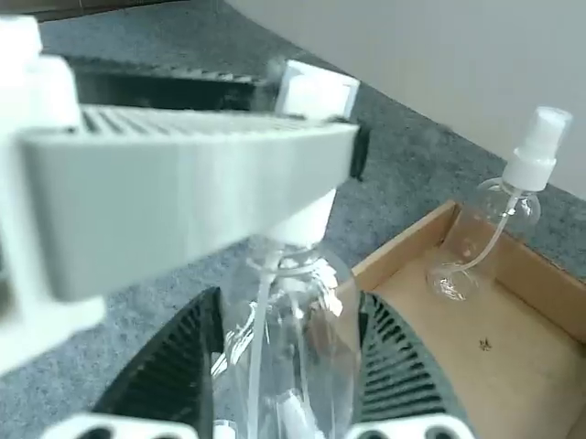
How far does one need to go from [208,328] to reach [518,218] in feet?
0.68

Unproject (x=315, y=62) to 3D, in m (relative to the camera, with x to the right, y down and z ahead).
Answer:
(0.017, -0.214, 0.563)

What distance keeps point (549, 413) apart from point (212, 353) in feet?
0.82

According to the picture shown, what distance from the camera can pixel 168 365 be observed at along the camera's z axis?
0.09 meters

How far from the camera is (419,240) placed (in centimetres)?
31.0

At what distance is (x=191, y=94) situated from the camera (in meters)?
0.11

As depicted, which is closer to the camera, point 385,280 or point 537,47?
point 385,280

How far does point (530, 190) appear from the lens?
0.750ft

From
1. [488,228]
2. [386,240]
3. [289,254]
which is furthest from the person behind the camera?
[386,240]

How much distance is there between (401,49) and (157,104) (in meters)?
0.42

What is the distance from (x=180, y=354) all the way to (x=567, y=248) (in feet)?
1.25

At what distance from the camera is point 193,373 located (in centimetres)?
8.9

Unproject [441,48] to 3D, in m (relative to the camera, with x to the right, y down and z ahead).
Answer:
(0.146, -0.181, 0.437)

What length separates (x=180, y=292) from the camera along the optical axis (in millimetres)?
287

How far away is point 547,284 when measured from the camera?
286 millimetres

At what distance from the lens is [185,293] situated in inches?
11.28

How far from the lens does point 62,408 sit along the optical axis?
0.735 feet

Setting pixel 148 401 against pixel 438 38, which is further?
pixel 438 38

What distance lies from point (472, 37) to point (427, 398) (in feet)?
1.38

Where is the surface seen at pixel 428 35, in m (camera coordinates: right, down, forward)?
(0.134, -0.196, 0.440)

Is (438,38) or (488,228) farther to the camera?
(438,38)

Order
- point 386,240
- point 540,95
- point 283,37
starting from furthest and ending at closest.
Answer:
point 283,37 → point 540,95 → point 386,240

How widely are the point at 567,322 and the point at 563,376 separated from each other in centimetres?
3.6
